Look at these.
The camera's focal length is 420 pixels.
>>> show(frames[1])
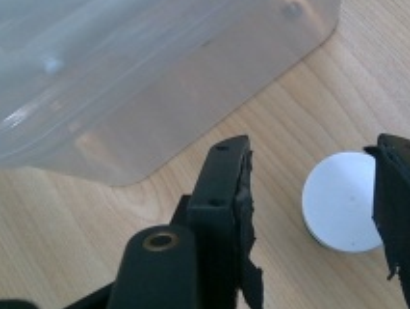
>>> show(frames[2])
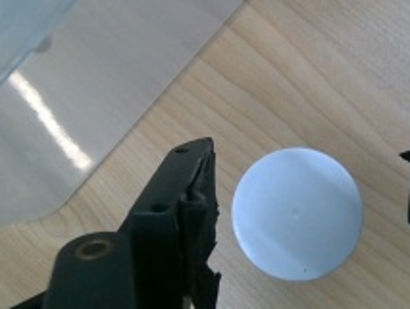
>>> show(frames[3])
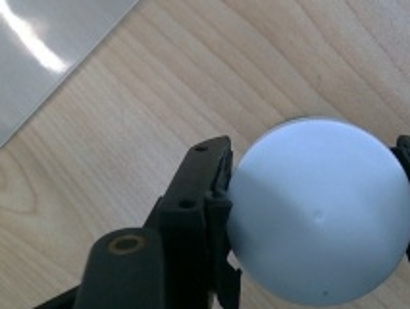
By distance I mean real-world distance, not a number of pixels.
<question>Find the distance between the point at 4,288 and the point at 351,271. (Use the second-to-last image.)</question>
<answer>15.2 cm.</answer>
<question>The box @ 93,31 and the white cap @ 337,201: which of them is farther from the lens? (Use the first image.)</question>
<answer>The white cap.</answer>
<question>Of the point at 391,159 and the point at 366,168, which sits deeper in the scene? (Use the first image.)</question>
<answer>The point at 366,168.</answer>
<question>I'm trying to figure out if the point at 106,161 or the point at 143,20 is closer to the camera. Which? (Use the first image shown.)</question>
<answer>The point at 143,20.</answer>
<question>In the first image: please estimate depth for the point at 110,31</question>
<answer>12.5 cm.</answer>
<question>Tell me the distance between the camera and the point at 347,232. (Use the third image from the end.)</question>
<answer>15.5 cm.</answer>
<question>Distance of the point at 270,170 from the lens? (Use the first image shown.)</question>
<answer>22.2 cm.</answer>
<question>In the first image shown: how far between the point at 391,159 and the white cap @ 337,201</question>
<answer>7.4 cm.</answer>
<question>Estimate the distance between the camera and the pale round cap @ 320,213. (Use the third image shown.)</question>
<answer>8.4 cm.</answer>
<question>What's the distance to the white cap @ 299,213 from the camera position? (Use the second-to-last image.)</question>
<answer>12.3 cm.</answer>
